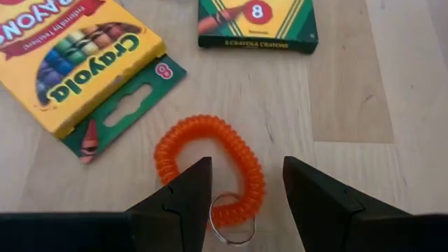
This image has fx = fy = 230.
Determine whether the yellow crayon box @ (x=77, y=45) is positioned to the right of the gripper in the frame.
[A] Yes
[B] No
B
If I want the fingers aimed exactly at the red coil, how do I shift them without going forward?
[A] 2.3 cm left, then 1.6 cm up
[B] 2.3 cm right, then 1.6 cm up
A
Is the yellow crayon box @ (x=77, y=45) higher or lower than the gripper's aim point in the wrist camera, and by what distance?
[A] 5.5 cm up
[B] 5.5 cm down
A
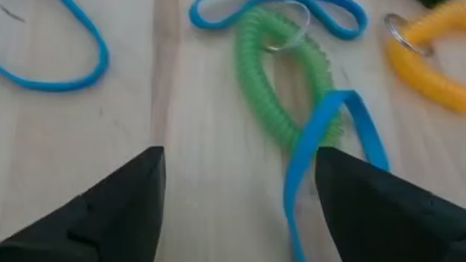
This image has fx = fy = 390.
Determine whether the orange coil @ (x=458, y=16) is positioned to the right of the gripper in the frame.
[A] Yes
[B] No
A
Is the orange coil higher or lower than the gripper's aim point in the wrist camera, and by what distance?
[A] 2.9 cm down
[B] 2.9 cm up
B
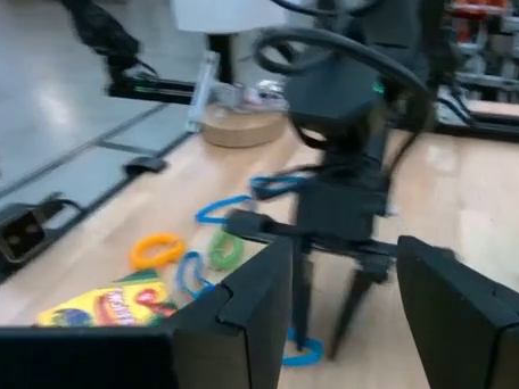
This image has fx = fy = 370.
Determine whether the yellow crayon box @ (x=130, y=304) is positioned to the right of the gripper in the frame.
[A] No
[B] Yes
A
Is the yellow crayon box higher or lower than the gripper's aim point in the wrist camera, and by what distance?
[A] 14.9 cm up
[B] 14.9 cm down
B
